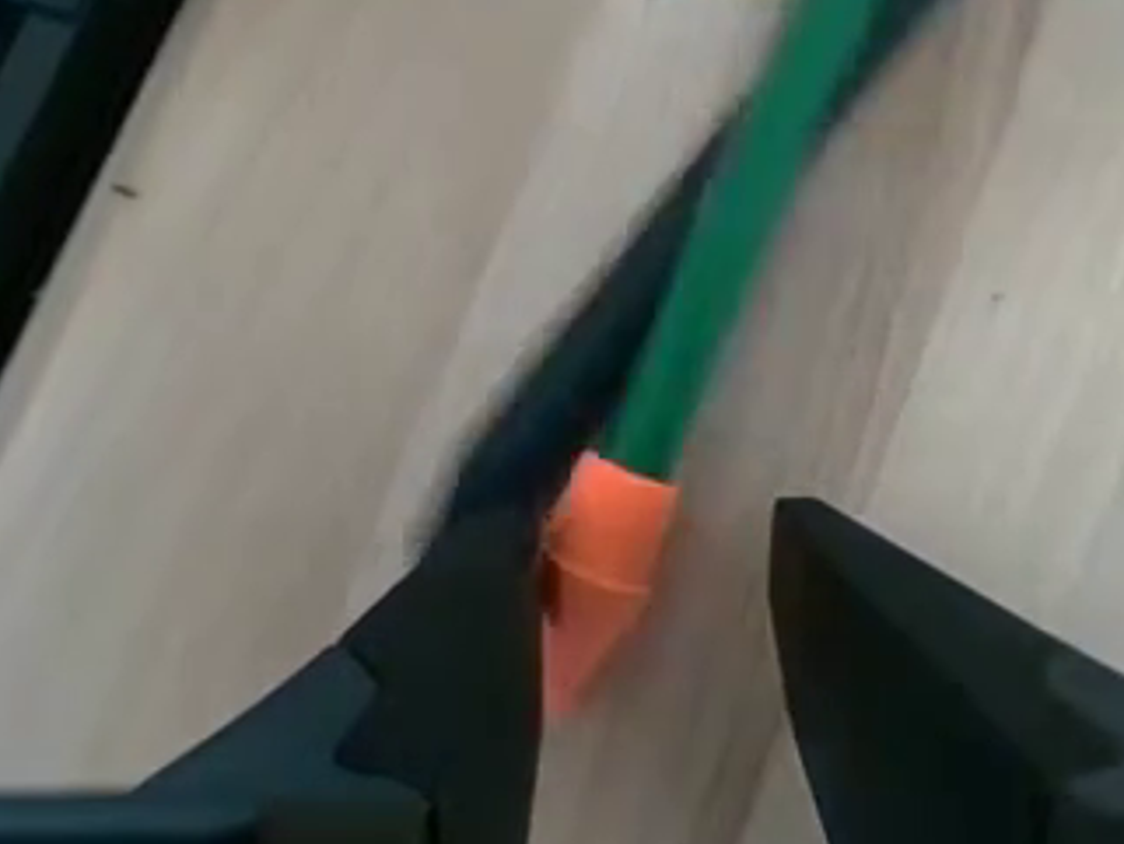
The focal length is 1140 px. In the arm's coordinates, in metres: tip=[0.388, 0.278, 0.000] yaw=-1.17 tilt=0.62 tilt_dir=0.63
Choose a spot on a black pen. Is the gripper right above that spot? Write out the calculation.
Black pen: pixel (607, 327)
Spot straight below the gripper: (681, 546)
Error right in the image ≈ -0.007 m
Error up in the image ≈ 0.022 m
Image right, in the arm's axes = (cos(yaw), sin(yaw)) = (cos(-1.17), sin(-1.17)) = (0.390, -0.921)
Image up, in the arm's axes = (-sin(yaw), cos(yaw)) = (0.921, 0.390)
Move = error right · image right + error up · image up = -0.007 · (0.390, -0.921) + 0.022 · (0.921, 0.390) = (0.018, 0.015) m
Target = tip + move = (0.388, 0.278) + (0.018, 0.015) = (0.406, 0.293) m
Length of the move = √(0.018² + 0.015²) = 0.023 m
Lined up (within 0.02 m)? 0.023 ≥ 0.02, so no
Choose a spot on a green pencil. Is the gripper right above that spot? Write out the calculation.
Green pencil: pixel (800, 82)
Spot straight below the gripper: (681, 546)
Error right in the image ≈ 0.013 m
Error up in the image ≈ 0.047 m
Image right, in the arm's axes = (cos(yaw), sin(yaw)) = (cos(-1.17), sin(-1.17)) = (0.390, -0.921)
Image up, in the arm's axes = (-sin(yaw), cos(yaw)) = (0.921, 0.390)
Move = error right · image right + error up · image up = 0.013 · (0.390, -0.921) + 0.047 · (0.921, 0.390) = (0.048, 0.006) m
Target = tip + move = (0.388, 0.278) + (0.048, 0.006) = (0.436, 0.284) m
Length of the move = √(0.048² + 0.006²) = 0.048 m
Lined up (within 0.02 m)? 0.048 ≥ 0.02, so no
